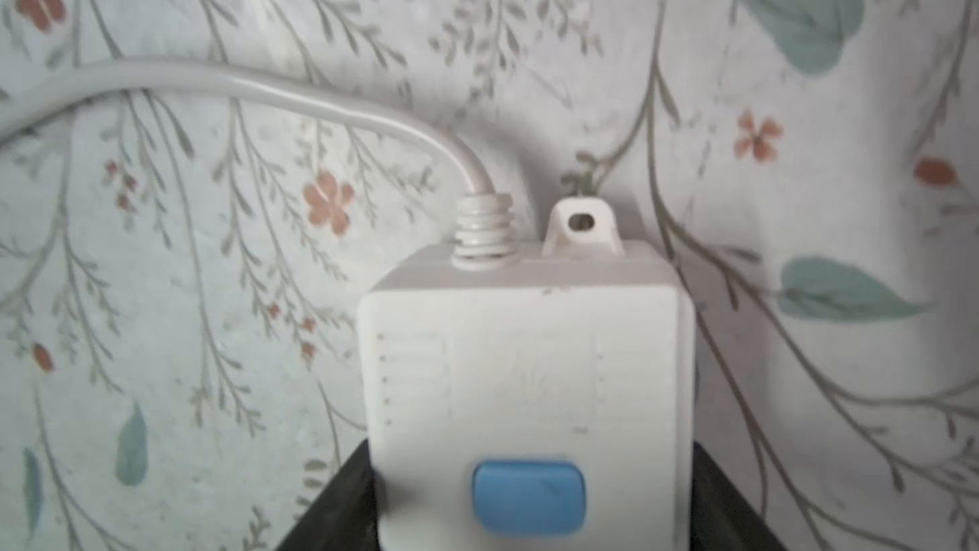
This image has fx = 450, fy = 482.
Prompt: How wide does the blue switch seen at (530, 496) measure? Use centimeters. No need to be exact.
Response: 1 cm

